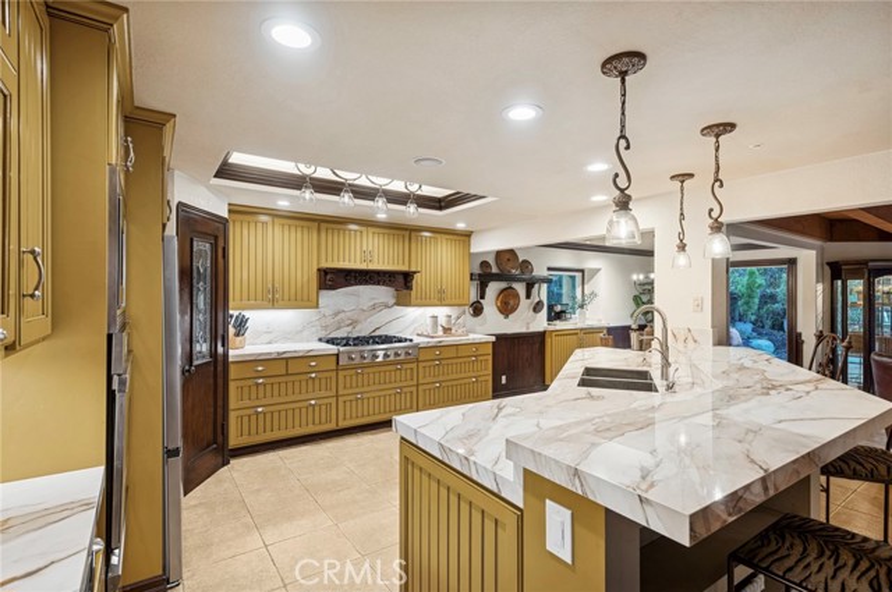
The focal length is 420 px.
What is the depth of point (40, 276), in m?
0.982
